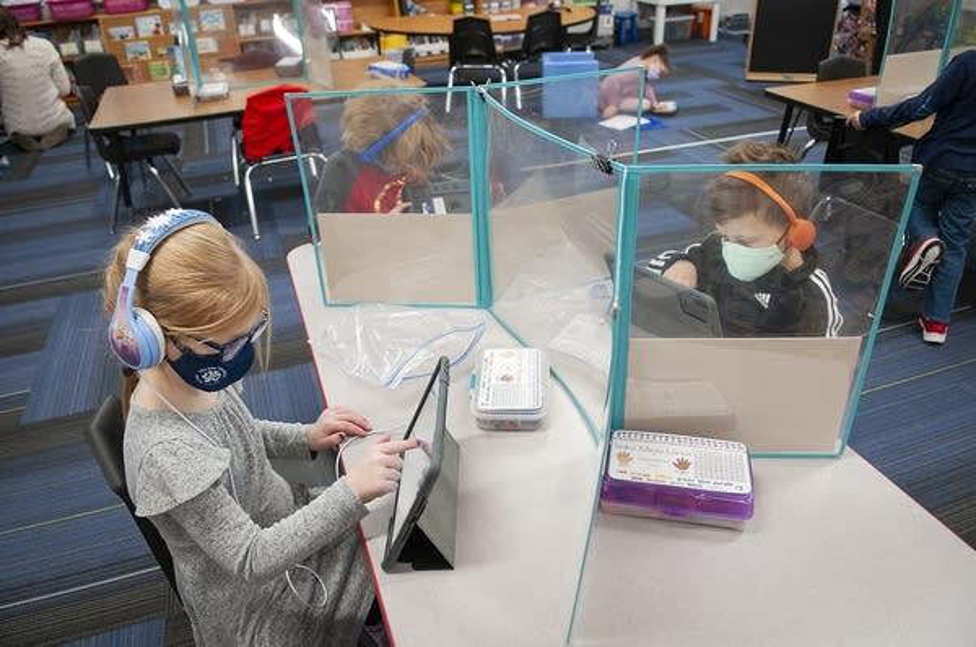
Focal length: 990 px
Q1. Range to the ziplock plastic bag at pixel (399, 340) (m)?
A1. Approximately 1.68 m.

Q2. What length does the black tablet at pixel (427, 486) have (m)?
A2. Approximately 0.27 m.

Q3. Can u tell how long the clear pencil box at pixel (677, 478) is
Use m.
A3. Approximately 0.19 m.

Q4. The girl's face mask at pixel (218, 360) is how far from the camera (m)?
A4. Approximately 1.23 m.

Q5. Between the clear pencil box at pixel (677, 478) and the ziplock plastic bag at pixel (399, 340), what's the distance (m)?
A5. Approximately 0.58 m.

